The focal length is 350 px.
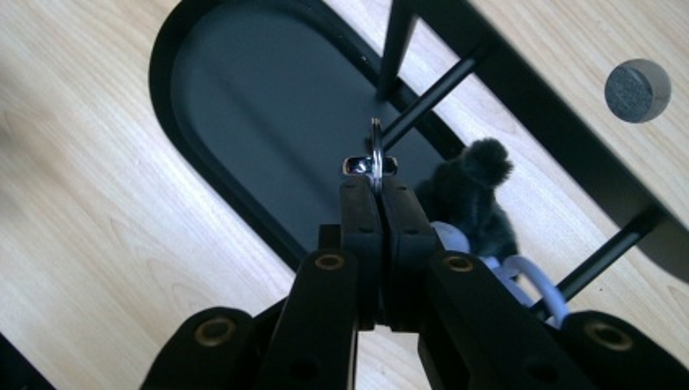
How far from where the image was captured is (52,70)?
289mm

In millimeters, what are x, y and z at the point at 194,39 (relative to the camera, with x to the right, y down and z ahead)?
(-119, -124, 280)

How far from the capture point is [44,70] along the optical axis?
0.29 metres

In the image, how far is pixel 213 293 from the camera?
291 mm

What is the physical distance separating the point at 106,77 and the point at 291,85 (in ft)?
0.51

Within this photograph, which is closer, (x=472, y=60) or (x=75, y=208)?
(x=472, y=60)

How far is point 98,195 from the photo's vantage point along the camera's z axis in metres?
0.29

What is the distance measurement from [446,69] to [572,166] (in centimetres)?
19.6

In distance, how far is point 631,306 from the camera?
281mm

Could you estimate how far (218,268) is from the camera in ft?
0.95

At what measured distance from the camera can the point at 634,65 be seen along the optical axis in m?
0.27

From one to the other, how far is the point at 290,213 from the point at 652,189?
288mm

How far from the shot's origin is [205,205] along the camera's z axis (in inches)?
11.36

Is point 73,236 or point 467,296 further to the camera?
point 73,236

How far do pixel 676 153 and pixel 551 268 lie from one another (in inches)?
5.19

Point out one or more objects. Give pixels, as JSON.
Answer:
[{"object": "keyring", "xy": [376, 153]}]

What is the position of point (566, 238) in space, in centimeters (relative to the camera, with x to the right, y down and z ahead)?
(17.7, 3.5, 28.0)
